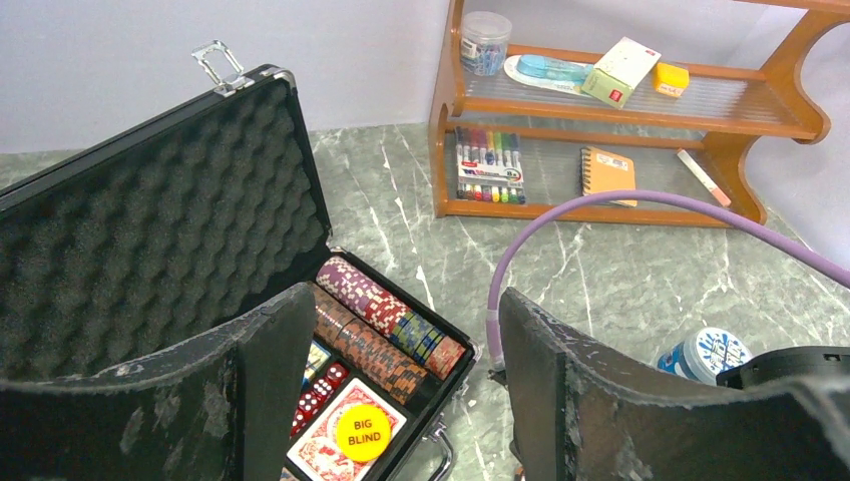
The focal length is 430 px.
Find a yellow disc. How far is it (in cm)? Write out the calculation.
Position in the image: (364, 421)
Endpoints: (336, 433), (390, 433)
Size in the image = 390 − 336 = 54 px
Physical size ≈ 4.8 cm
Depth = focal length × physical size ÷ size in the image = 430 × 4.8 ÷ 54 = 38.2 cm
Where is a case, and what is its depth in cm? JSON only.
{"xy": [163, 230], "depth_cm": 33.7}
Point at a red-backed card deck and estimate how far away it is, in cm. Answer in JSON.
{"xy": [314, 455], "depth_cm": 37.8}
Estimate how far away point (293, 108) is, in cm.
38.2
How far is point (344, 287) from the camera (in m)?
0.46
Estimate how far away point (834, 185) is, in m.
0.66
